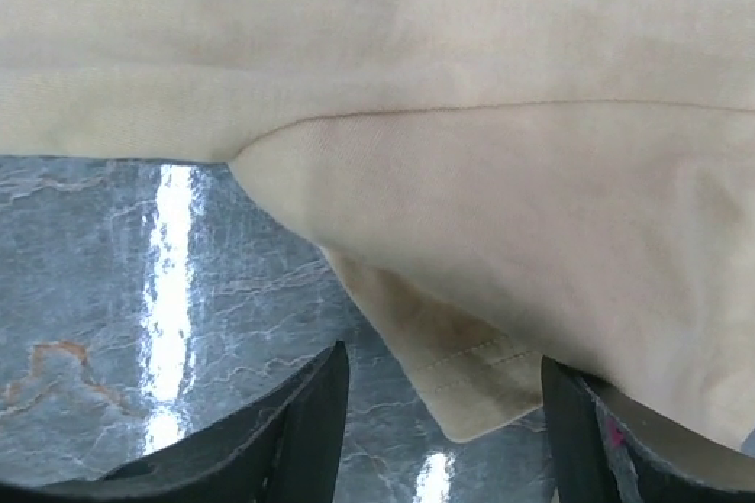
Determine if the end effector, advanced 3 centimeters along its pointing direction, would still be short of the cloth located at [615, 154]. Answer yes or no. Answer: Yes
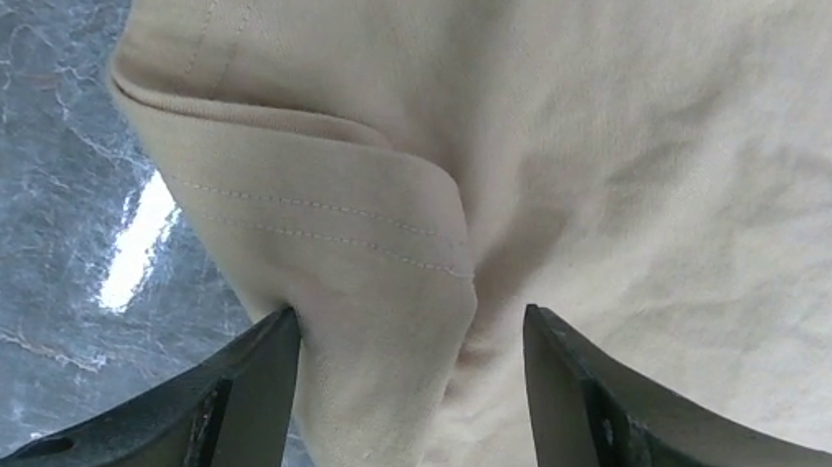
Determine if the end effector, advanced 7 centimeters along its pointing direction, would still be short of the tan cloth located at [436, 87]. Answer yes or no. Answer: No
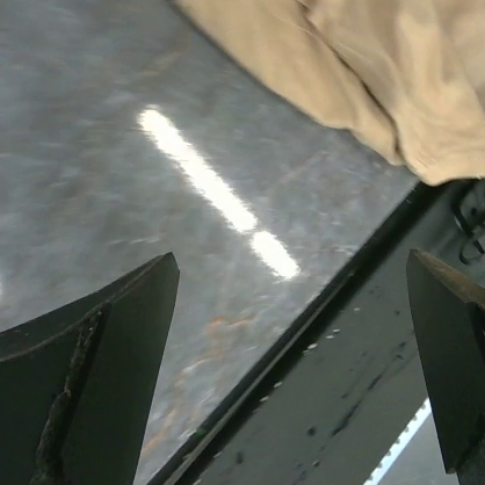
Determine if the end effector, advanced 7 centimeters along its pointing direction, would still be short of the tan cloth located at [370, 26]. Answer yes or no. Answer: Yes
